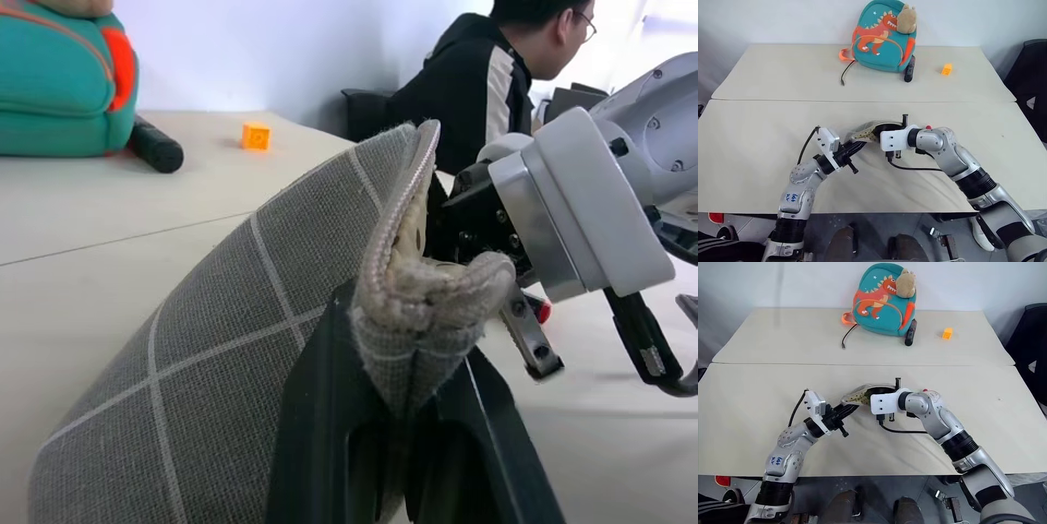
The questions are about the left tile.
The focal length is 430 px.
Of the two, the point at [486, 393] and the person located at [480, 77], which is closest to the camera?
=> The point at [486, 393].
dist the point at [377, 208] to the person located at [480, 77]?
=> About 982 millimeters.
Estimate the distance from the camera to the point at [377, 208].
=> About 109 millimeters.
